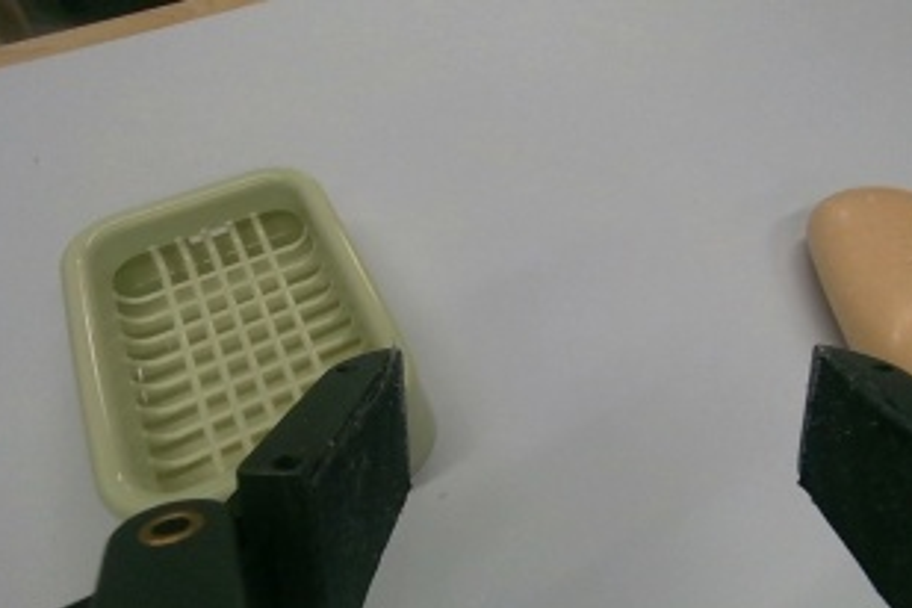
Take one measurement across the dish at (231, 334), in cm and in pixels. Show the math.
Real size ≈ 8.2 cm
Edges: (80, 385), (372, 291)
Apparent size = √((372 - 80)² + (385 - 291)²) = 307 px
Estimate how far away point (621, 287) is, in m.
0.236
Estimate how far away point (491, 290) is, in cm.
23.5
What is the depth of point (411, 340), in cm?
22.2
